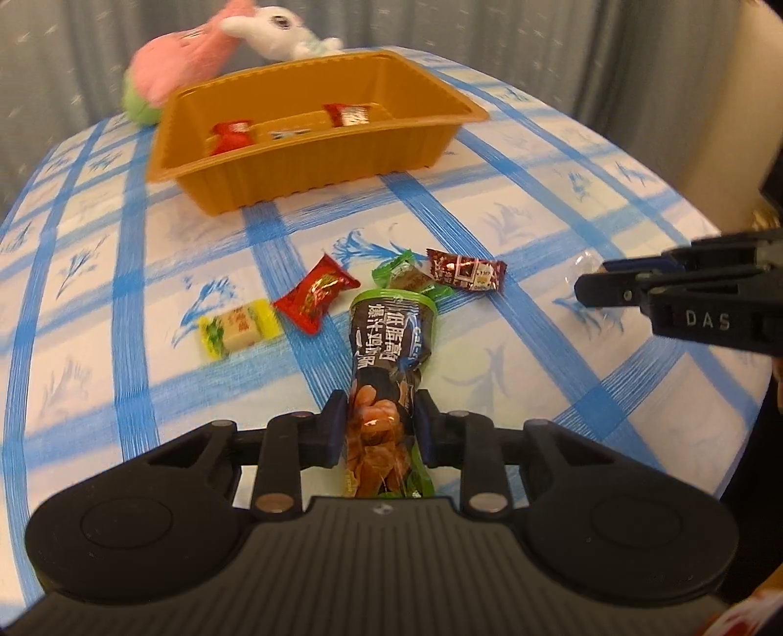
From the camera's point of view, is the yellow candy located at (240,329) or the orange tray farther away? The orange tray
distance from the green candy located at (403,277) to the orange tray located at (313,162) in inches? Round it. 5 in
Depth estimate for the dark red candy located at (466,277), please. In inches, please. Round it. 9 in
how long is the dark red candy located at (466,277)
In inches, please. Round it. 2 in
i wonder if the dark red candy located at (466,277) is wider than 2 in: No
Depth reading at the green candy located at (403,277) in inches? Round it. 9 in
